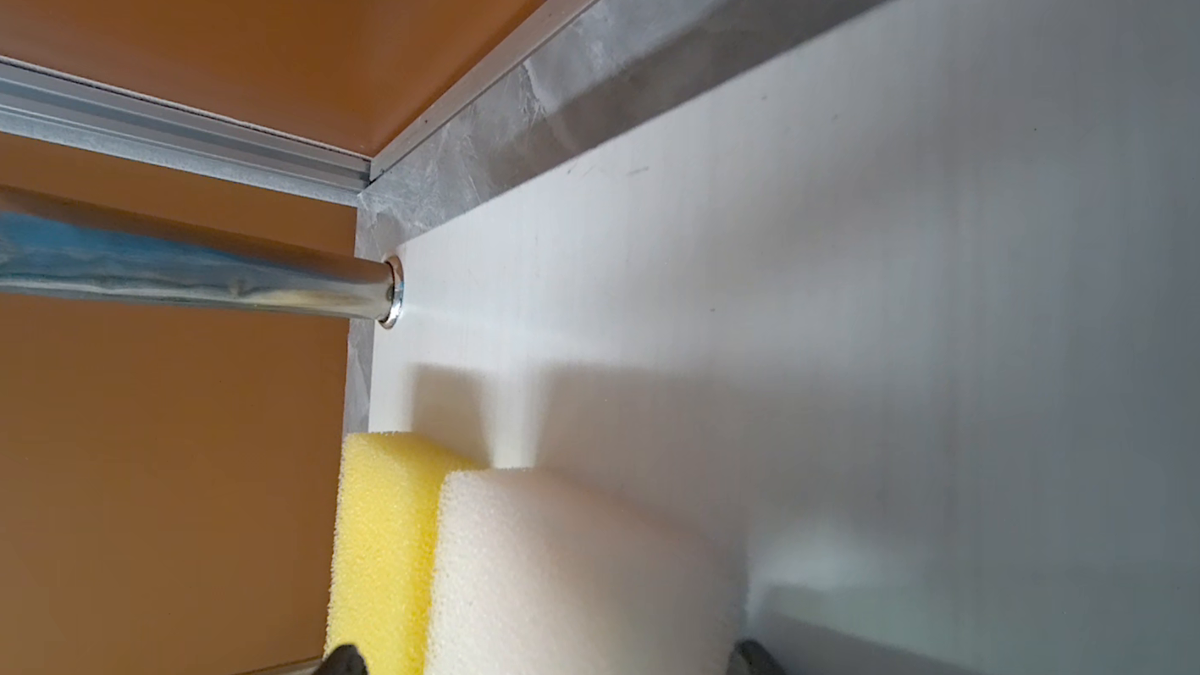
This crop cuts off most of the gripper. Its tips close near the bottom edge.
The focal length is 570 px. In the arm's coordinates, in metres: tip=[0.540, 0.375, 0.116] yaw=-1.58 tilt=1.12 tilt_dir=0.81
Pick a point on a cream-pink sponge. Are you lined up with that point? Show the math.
Cream-pink sponge: pixel (569, 647)
Spot straight below the gripper: (561, 667)
Error right in the picture ≈ 0.002 m
Error up in the picture ≈ 0.004 m
Picture right, in the arm's axes = (cos(yaw), sin(yaw)) = (cos(-1.58), sin(-1.58)) = (-0.009, -1.000)
Picture up, in the arm's axes = (-sin(yaw), cos(yaw)) = (1.000, -0.009)
Move = error right × picture right + error up × picture up = 0.002 × (-0.009, -1.000) + 0.004 × (1.000, -0.009) = (0.004, -0.002) m
Target = tip + move = (0.540, 0.375) + (0.004, -0.002) = (0.544, 0.373) m
Length of the move = √(0.004² + (-0.002)²) = 0.004 m
Lined up (within 0.02 m)? 0.004 < 0.02, so yes
